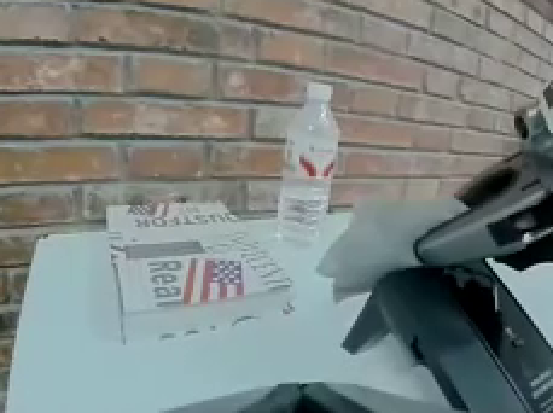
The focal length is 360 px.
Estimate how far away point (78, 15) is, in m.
0.383
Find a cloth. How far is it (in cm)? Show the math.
Position in the image: (377, 242)
Edges: (320, 270), (456, 202)
Apparent size = √((456 − 320)² + (270 − 202)²) = 152 px
Physical size ≈ 12.0 cm
Depth = focal length × physical size ÷ apparent size = 360 × 12.0 ÷ 152 = 28.4 cm
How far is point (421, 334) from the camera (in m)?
0.239
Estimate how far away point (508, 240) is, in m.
0.218
